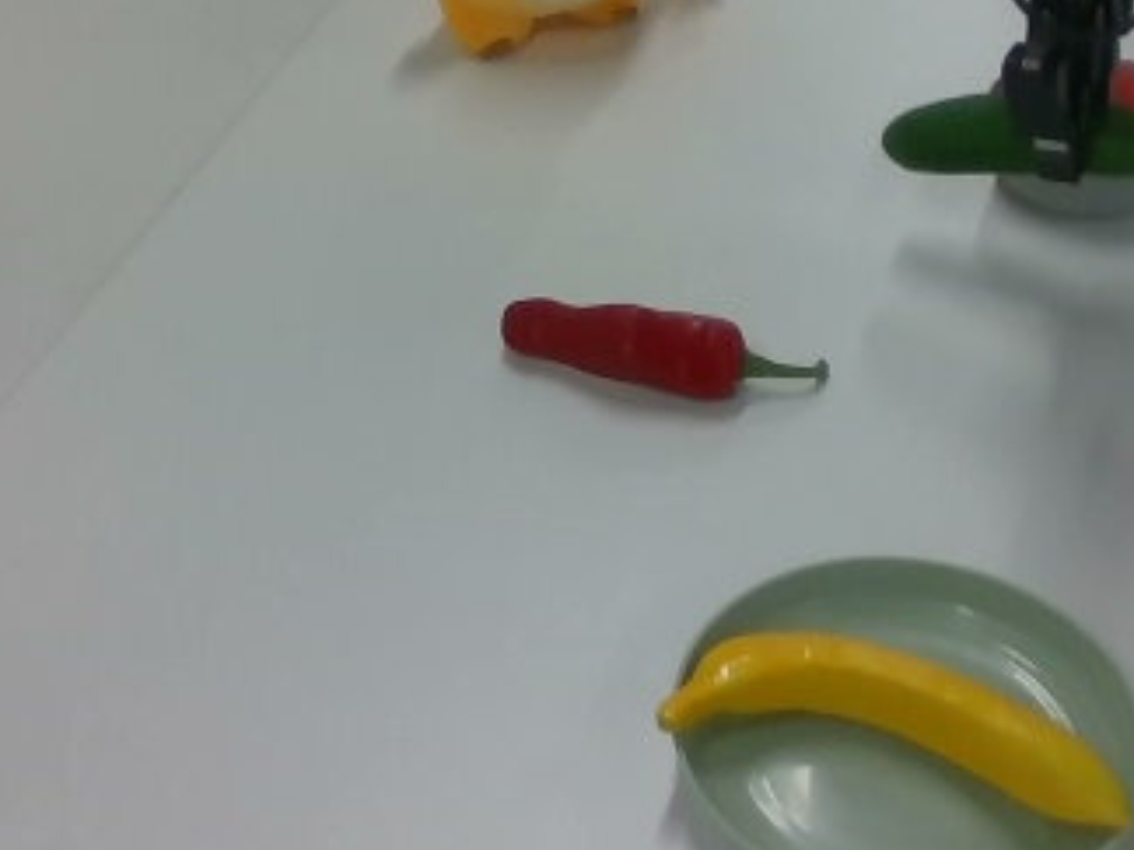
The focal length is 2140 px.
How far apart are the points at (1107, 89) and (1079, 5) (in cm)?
9.6
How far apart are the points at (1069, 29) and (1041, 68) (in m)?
0.028
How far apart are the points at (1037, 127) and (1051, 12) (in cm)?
6.2
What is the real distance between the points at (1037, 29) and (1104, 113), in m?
0.117
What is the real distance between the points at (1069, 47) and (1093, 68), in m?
0.023
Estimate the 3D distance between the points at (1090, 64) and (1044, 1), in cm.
4.7
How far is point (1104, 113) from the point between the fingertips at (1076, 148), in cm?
2.5
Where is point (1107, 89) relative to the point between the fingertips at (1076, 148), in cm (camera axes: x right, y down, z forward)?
1.5, -3.1, -0.7
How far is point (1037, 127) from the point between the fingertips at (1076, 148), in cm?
7.3
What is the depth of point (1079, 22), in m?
1.052
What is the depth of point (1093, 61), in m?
1.066
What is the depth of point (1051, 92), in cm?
103.9
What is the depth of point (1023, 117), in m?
1.067
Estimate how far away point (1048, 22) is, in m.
1.045
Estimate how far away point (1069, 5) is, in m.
1.037
